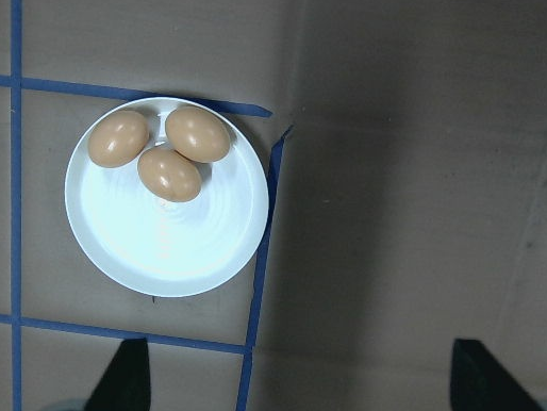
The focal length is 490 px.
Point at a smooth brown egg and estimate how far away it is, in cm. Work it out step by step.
Pixel: (119, 136)
Edges: (89, 153), (147, 124)
Apparent size = sqrt((147 - 89)^2 + (153 - 124)^2) = 65 px
Actual size: about 5.4 cm
Distance from the camera = focal length * actual size / apparent size = 490 * 5.4 / 65 = 40.7 cm
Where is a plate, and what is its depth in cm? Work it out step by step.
Pixel: (164, 248)
Edges: (65, 196), (267, 196)
Apparent size = 267 - 65 = 202 px
Actual size: about 18.3 cm
Distance from the camera = focal length * actual size / apparent size = 490 * 18.3 / 202 = 44.4 cm
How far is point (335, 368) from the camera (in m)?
0.49
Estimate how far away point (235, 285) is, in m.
0.47
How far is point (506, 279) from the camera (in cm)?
45.7
